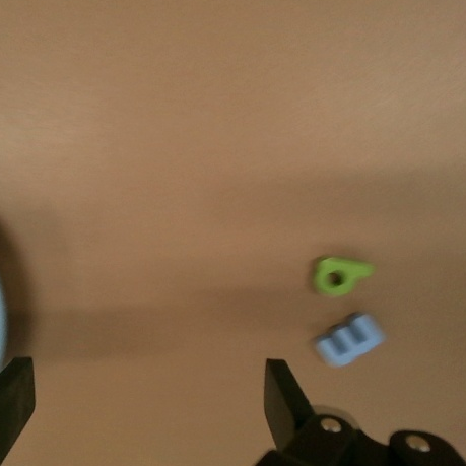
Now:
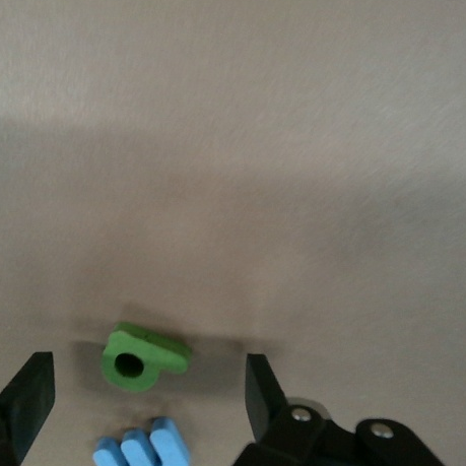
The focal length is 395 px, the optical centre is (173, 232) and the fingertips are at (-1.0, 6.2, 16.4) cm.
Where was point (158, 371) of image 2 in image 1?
[356, 277]
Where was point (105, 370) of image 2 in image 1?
[317, 286]
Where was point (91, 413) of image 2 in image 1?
[309, 321]
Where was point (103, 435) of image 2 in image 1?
[317, 333]
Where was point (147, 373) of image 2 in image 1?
[348, 280]
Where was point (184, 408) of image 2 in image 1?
[371, 301]
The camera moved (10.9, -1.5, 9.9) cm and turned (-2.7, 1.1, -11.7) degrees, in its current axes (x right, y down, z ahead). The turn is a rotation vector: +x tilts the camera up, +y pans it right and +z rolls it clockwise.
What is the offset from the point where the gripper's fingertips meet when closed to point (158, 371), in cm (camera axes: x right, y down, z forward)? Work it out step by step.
Same point in image 1: (356, 277)
Lens distortion: small
Corrected for the turn = (356, 277) rotated by (2.7, -1.1, 11.7) degrees = (335, 293)
Disparity in x = 335 - 158 = 177 px
Pixels from centre = 335 - 173 = 162 px
Depth = (focal length * move right - pixels from centre * move ahead) / disparity = (395 * 10.9 - 162 * 9.9) / 177 = (4305.5 - 1603.8) / 177 = 2701.7 / 177 = 15.3 cm
Right of the camera = (x - centre x) * depth / focal length = (158 - 173) * 15.3 / 395 = -0.6 cm
Down from the camera = (y - centre y) * depth / focal length = (371 - 232) * 15.3 / 395 = 5.4 cm
From the fingertips = (right, down, depth) - fingertips = (-0.6, 5.4, 15.3) - (-1.0, 6.2, 16.4) = (0.4, -0.8, -1.1) cm
Is that point where the fingertips would close? yes
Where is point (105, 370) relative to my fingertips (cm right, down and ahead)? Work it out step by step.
Same point in image 1: (317, 286)
Lens distortion: small
Corrected for the turn = (317, 286) rotated by (2.7, -1.1, 11.7) degrees = (296, 294)
Disparity in x = 296 - 105 = 191 px
Pixels from centre = 296 - 173 = 123 px
Depth = (focal length * move right - pixels from centre * move ahead) / disparity = (395 * 10.9 - 123 * 9.9) / 191 = (4305.5 - 1217.7) / 191 = 3087.8 / 191 = 16.2 cm
Right of the camera = (x - centre x) * depth / focal length = (105 - 173) * 16.2 / 395 = -2.8 cm
Down from the camera = (y - centre y) * depth / focal length = (370 - 232) * 16.2 / 395 = 5.7 cm
From the fingertips = (right, down, depth) - fingertips = (-2.8, 5.7, 16.2) - (-1.0, 6.2, 16.4) = (-1.8, -0.5, -0.2) cm
Is that point where the fingertips would close? yes
